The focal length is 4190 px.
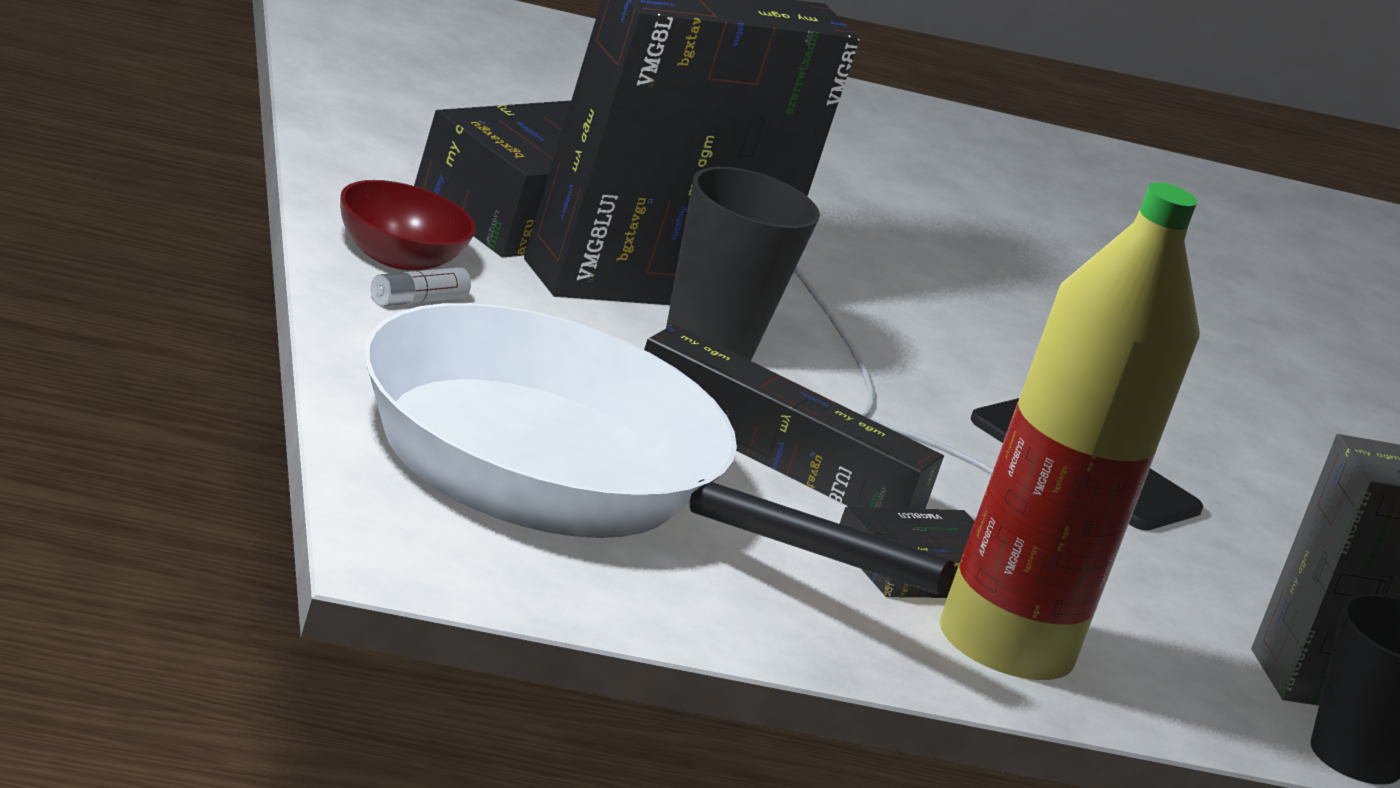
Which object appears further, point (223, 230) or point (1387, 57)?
point (1387, 57)

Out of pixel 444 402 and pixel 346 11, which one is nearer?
pixel 444 402

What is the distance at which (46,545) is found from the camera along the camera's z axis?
3.63 m

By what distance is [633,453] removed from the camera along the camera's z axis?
266.1 cm

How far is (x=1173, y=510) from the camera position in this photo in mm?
2814

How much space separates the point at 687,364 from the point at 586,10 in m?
2.55

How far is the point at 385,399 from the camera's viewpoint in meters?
2.54

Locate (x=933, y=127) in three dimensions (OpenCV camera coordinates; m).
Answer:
(0.188, -0.214, 3.369)

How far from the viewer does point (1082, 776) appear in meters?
2.50

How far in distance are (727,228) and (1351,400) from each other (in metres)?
0.58

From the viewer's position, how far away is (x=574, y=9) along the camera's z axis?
17.106ft

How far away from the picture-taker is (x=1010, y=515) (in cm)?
251.6

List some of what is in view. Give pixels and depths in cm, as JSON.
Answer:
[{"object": "pan", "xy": [581, 434], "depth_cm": 266.3}, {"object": "box", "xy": [678, 124], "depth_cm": 282.2}]

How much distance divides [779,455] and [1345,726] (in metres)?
0.41

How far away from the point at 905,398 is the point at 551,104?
0.34 m

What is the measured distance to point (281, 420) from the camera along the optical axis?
156.36 inches

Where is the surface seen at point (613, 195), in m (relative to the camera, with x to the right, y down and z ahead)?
(-0.058, -0.134, 2.830)

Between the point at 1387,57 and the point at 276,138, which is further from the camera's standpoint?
the point at 1387,57
